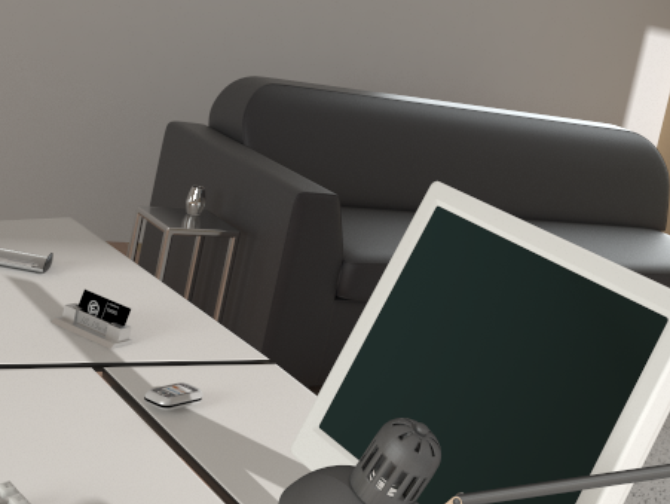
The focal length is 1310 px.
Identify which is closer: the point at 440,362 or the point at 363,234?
the point at 440,362

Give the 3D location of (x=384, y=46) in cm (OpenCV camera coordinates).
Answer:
(21, -91, 575)

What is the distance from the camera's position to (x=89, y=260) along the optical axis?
8.41 ft

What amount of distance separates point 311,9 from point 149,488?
404cm

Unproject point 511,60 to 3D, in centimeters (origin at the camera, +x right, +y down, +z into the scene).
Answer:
(84, -91, 615)

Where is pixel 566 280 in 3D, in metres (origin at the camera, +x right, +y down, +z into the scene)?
(0.26, 0.03, 1.44)

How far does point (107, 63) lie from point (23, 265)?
2.81 m

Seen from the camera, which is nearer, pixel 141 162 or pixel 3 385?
pixel 3 385

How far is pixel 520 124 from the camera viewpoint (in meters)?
5.14

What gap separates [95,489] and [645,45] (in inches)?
215

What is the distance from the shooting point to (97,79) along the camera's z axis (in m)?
5.11

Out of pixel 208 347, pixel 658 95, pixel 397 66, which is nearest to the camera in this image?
pixel 208 347

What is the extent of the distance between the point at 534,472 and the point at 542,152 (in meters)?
3.86

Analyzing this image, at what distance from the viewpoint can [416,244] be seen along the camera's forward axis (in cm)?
165

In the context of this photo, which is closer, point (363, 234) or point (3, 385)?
point (3, 385)

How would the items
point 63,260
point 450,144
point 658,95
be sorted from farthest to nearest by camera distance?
1. point 658,95
2. point 450,144
3. point 63,260

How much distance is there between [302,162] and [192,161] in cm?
38

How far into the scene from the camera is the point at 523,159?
5.07 m

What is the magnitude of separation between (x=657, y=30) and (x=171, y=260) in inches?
130

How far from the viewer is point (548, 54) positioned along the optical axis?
20.6 ft

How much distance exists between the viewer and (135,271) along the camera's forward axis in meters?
2.56

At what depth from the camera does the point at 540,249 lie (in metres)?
1.49

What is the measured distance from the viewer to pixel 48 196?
17.0ft
